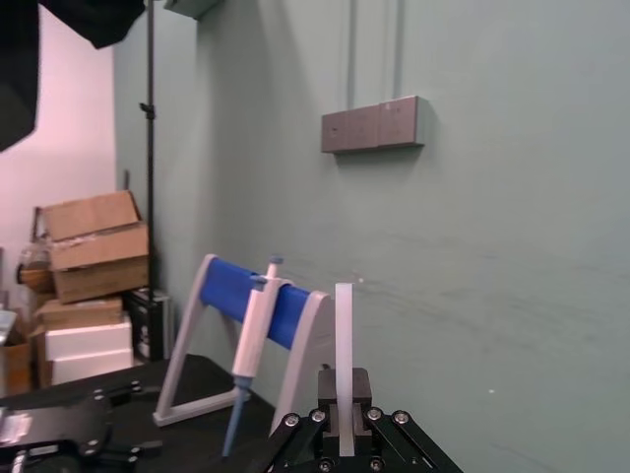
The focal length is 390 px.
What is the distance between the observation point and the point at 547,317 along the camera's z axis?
0.59m

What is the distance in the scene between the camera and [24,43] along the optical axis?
106.8 cm

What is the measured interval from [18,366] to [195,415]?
1.73m

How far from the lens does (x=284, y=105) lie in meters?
1.07

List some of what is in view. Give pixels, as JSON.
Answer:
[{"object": "stirring rod", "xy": [344, 330]}]

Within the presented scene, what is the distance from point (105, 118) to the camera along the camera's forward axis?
2428mm

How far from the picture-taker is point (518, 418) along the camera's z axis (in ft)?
2.08

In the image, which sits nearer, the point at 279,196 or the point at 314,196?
the point at 314,196

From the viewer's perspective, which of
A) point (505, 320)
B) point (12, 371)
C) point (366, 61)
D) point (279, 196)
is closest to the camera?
point (505, 320)

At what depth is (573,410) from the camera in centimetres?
57.3

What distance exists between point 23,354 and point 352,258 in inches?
72.75

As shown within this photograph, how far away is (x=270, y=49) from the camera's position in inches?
43.66

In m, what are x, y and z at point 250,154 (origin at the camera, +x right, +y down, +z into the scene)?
(-0.213, -0.276, 1.207)

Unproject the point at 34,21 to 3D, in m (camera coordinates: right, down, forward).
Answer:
(-0.796, -0.621, 1.079)

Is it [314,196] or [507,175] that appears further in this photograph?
[314,196]

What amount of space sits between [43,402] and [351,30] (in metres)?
0.97

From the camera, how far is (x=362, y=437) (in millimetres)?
143

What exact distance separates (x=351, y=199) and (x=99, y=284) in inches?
54.04
